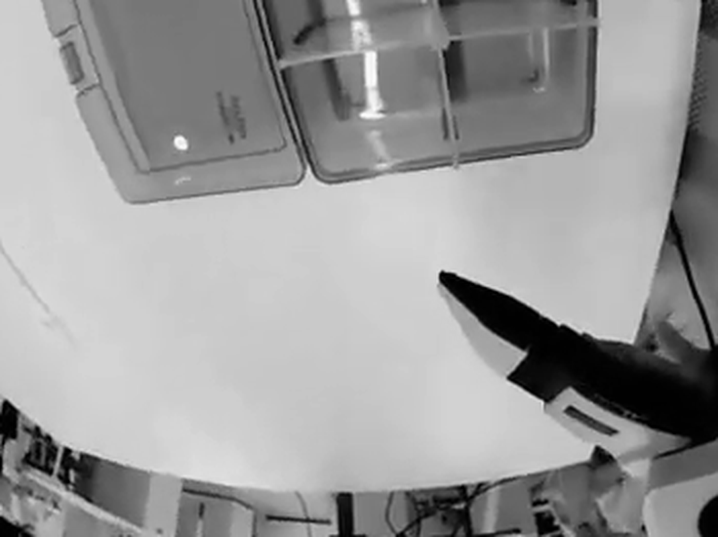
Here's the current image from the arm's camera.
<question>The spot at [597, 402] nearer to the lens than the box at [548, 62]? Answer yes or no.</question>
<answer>Yes.</answer>
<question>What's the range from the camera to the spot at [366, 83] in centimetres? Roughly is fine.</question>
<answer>19</answer>
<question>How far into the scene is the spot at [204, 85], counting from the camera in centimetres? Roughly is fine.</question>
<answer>17</answer>
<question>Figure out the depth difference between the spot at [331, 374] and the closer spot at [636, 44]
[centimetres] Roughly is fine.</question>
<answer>22</answer>
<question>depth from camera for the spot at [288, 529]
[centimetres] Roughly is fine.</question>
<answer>412</answer>
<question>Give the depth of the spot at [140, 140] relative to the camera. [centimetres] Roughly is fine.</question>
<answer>19</answer>
